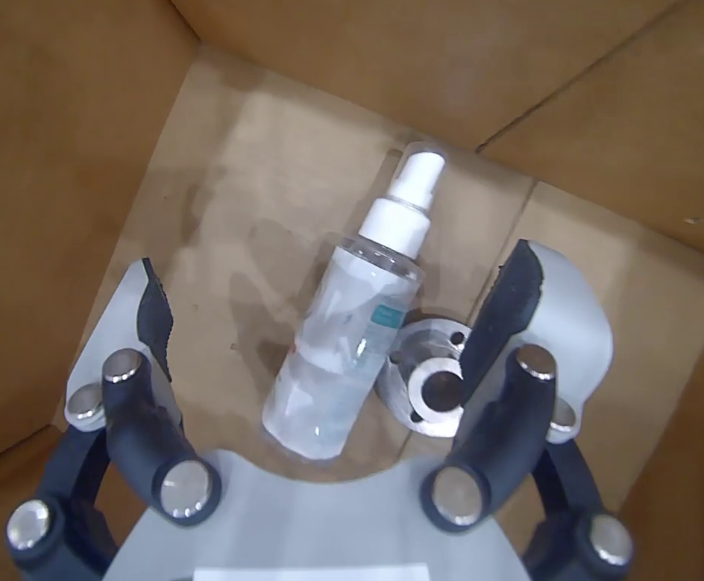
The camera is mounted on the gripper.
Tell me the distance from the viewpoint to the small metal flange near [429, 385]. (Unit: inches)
Measured from the camera, the small metal flange near [429, 385] is 6.5 inches away.

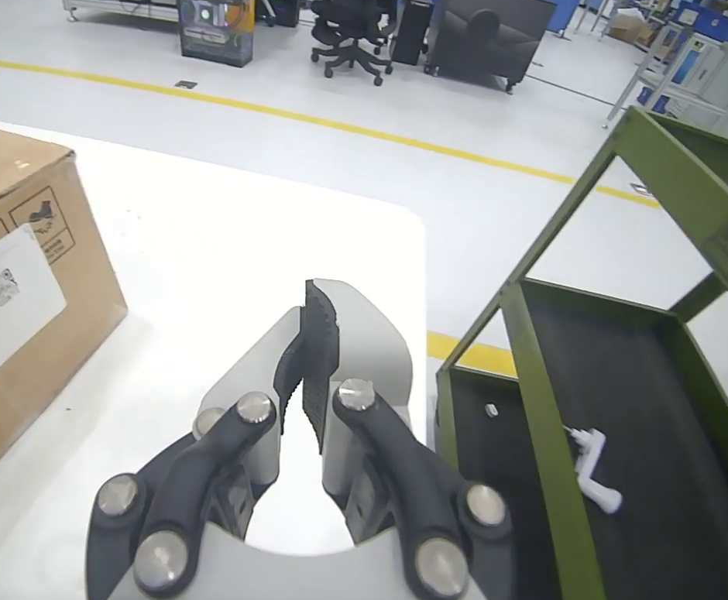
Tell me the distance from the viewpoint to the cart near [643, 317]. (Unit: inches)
Measured from the camera, the cart near [643, 317] is 31.3 inches away.

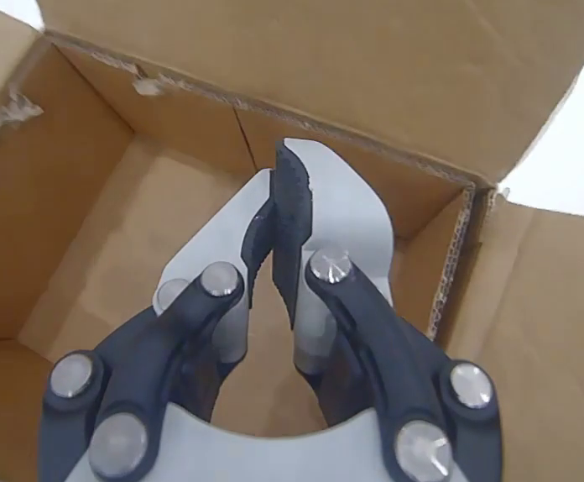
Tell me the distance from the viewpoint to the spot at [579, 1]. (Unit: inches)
Measured from the camera, the spot at [579, 1] is 5.1 inches away.

